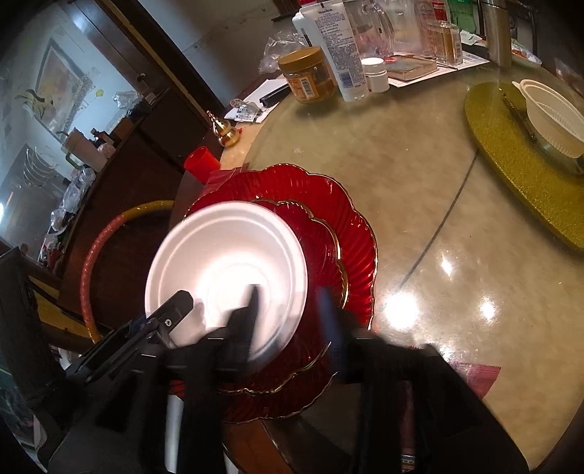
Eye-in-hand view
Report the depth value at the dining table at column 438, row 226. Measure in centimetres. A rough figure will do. 18 centimetres
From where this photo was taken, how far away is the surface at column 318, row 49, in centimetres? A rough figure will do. 23 centimetres
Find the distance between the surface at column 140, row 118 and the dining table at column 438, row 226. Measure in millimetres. 1260 millimetres
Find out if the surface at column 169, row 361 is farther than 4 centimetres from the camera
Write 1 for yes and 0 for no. 1
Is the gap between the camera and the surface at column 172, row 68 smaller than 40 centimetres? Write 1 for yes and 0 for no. 0
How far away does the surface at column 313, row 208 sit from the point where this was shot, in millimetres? 161 millimetres
